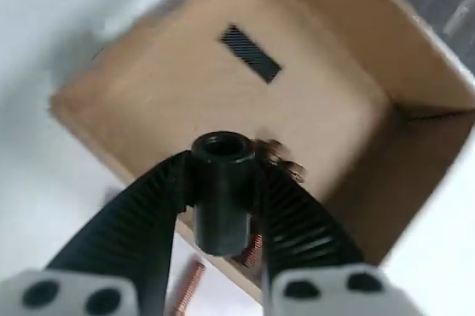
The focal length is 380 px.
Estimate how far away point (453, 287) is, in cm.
30.1
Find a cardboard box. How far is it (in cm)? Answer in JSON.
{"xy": [368, 106], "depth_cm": 29.5}
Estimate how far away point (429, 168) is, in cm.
24.9
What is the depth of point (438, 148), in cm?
25.6
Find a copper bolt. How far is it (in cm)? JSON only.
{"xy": [196, 268], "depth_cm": 24.4}
